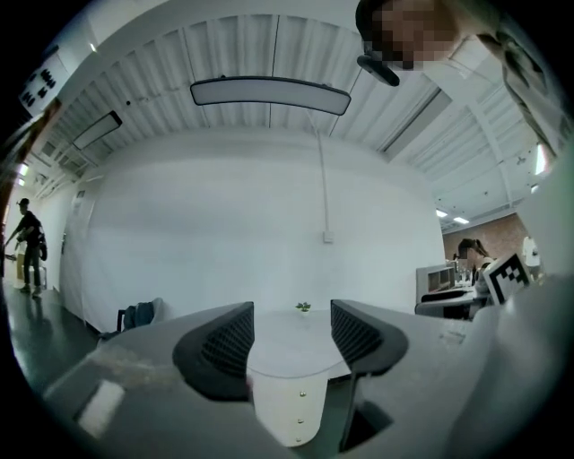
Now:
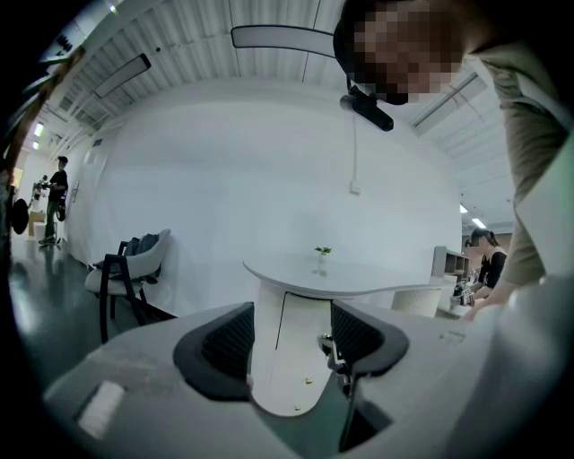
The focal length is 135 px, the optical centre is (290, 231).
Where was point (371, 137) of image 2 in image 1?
[340, 177]
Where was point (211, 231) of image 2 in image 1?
[199, 297]
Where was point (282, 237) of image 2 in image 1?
[265, 296]
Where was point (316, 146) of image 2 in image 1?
[286, 201]
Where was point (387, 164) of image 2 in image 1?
[358, 203]
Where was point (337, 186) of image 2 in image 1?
[310, 238]
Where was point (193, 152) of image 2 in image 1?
[171, 218]
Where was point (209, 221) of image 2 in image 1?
[196, 288]
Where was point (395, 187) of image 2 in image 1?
[367, 225]
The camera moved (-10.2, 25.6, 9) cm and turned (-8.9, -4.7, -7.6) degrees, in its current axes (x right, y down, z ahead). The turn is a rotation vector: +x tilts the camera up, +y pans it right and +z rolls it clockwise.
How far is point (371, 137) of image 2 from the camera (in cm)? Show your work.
Match in image 1: (340, 177)
Lens distortion: too large to triangulate
Depth ~ 100.5 cm
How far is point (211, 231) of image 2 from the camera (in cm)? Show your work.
Match in image 1: (199, 297)
Lens distortion: too large to triangulate
Depth ~ 84.0 cm
